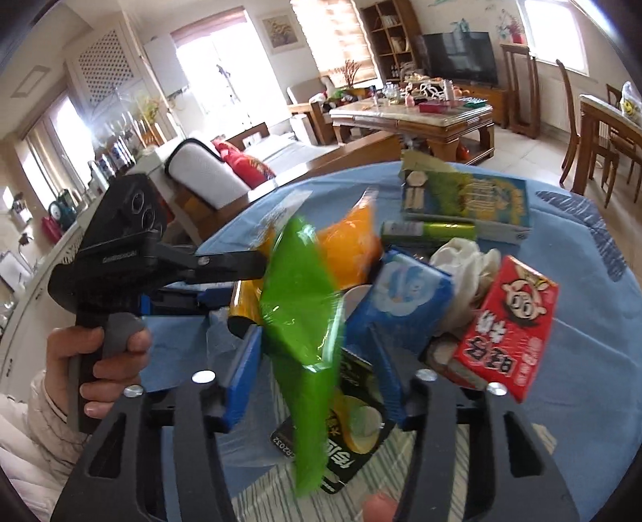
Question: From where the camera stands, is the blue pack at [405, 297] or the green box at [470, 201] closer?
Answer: the blue pack

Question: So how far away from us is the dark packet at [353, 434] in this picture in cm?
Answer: about 13 cm

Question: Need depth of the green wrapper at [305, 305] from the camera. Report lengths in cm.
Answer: about 12 cm

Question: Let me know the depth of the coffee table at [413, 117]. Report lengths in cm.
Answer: about 136 cm

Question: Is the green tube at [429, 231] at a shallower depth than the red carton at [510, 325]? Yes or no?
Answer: no

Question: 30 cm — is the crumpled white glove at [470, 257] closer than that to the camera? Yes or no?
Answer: yes

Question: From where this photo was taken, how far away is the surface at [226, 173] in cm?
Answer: about 83 cm

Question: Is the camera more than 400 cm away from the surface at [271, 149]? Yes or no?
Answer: no

